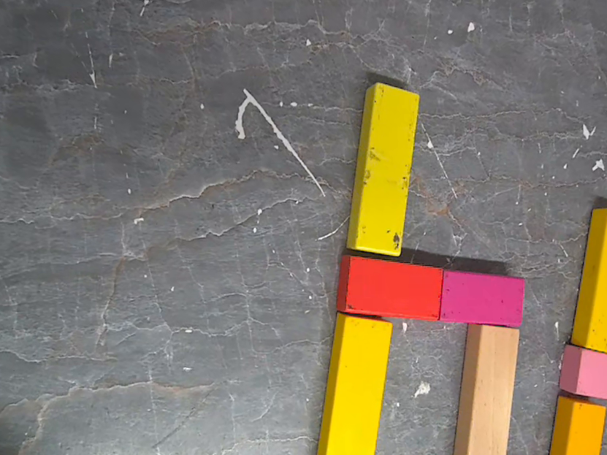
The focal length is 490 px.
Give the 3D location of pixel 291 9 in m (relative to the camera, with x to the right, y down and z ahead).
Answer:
(-0.006, -0.113, 0.279)

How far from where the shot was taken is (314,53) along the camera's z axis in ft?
0.93

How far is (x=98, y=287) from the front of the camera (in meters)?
0.24

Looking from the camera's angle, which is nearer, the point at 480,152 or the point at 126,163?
the point at 126,163

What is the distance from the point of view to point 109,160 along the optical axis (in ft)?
0.81

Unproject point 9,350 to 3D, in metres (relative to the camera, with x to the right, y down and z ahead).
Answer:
(-0.137, 0.054, 0.229)

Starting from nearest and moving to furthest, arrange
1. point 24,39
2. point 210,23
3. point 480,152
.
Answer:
point 24,39 < point 210,23 < point 480,152

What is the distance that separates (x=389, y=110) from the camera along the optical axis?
11.00 inches

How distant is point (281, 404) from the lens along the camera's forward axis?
267mm

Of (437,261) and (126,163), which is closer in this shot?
(126,163)

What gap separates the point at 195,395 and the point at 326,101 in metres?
0.17

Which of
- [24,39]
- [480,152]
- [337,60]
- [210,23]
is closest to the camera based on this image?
[24,39]

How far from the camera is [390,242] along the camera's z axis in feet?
0.90

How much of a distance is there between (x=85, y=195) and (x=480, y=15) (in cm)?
25.8

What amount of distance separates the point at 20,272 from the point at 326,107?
17.5 cm

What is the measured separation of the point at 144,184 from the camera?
25.1 centimetres

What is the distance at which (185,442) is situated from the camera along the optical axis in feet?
0.82

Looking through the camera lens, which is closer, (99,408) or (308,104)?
(99,408)

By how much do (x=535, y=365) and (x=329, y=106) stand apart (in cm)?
21.0

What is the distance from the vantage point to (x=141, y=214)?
250mm

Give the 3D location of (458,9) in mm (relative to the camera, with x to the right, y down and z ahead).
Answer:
(98, -128, 314)

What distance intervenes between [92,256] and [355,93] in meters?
0.17

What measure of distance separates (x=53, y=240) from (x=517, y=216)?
10.79 inches
